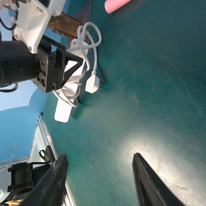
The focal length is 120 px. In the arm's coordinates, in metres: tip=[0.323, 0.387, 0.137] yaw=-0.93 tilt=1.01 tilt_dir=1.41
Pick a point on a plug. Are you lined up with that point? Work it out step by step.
Plug: at (92, 85)
Spot straight below the gripper: (158, 144)
Offset right in the image ≈ -0.117 m
Offset up in the image ≈ 0.104 m
Image right, in the arm's axes = (cos(yaw), sin(yaw)) = (cos(-0.93), sin(-0.93)) = (0.598, -0.802)
Image up, in the arm's axes = (-sin(yaw), cos(yaw)) = (0.802, 0.598)
Move = offset right × image right + offset up × image up = -0.117 × (0.598, -0.802) + 0.104 × (0.802, 0.598) = (0.013, 0.156) m
Goal = tip + move = (0.323, 0.387) + (0.013, 0.156) = (0.336, 0.543) m
Length of the move = √(0.013² + 0.156²) = 0.157 m
Lined up (within 0.02 m)? 0.157 ≥ 0.02, so no
